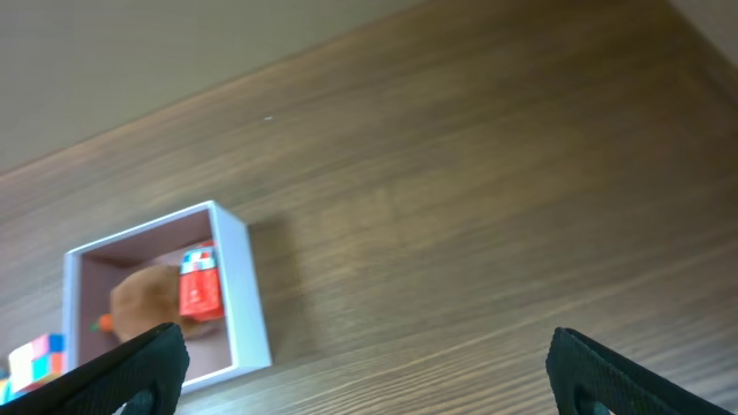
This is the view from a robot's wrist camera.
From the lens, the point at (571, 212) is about 18.0 inches away.
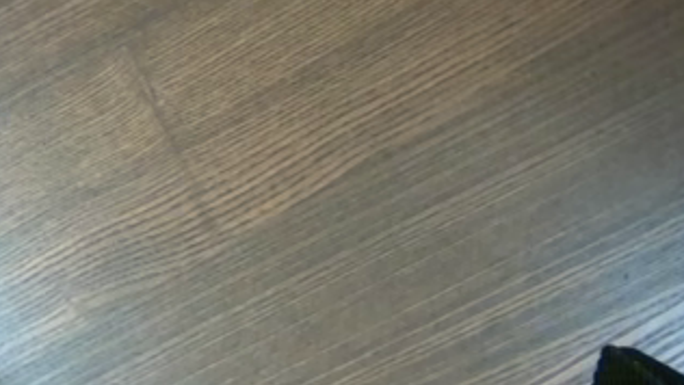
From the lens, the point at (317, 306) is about 12.6 inches away.
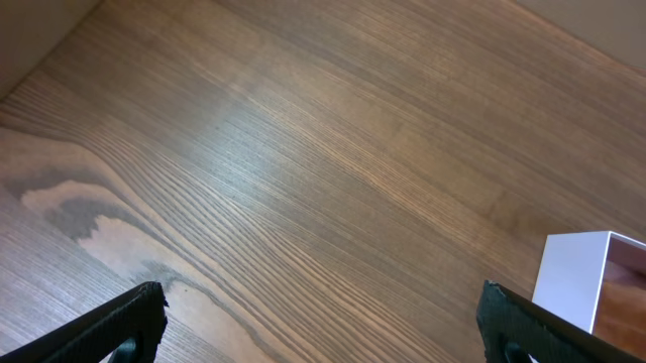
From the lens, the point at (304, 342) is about 15.4 inches away.
